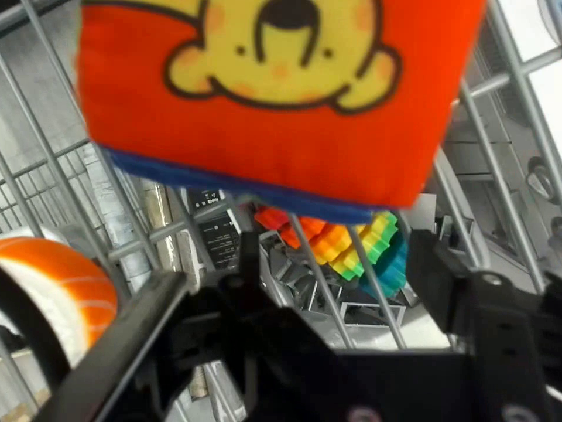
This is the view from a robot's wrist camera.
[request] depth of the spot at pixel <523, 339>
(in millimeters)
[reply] Roughly 93 millimeters.
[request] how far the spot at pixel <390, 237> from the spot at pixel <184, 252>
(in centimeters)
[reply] I get 35.4 centimeters.
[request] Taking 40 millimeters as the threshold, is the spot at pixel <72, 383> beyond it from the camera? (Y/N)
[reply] Y
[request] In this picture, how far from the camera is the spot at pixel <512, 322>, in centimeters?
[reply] That's 9.9 centimeters.
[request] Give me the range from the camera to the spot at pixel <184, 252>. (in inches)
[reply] Around 28.9 inches.
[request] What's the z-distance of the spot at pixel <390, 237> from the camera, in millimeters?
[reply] Approximately 570 millimeters.
